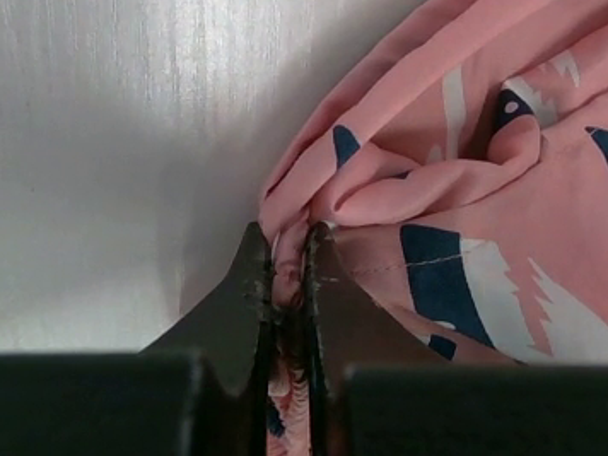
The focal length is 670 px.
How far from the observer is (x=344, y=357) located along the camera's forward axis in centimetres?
7.8

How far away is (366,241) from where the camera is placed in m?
0.141

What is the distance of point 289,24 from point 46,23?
49 mm

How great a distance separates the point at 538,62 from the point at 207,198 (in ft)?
0.269

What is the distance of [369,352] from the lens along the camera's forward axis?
7.9 centimetres

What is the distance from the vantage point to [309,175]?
0.420 ft

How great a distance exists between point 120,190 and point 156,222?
0.039 feet

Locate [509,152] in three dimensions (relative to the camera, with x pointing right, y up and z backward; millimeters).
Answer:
(46, 17, -148)

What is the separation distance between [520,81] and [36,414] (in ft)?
0.445

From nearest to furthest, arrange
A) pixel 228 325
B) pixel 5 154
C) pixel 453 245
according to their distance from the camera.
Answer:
pixel 228 325, pixel 5 154, pixel 453 245

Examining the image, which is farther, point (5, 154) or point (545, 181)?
point (545, 181)

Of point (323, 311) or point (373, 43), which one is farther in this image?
point (373, 43)

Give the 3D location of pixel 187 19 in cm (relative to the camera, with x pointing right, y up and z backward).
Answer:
(-2.3, 4.1, -12.3)

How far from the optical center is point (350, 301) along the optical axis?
0.321 ft

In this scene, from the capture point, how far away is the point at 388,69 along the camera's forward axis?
132 mm

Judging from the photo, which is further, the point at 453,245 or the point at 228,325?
the point at 453,245

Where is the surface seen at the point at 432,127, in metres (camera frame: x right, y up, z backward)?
(0.028, 0.022, -0.141)

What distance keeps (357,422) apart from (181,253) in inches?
4.66

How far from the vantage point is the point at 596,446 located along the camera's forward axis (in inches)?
1.18

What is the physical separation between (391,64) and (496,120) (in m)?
0.032

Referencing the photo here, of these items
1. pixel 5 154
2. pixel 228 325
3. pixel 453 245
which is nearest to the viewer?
pixel 228 325

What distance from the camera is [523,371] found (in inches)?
1.24

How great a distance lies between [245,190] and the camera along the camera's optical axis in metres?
0.150
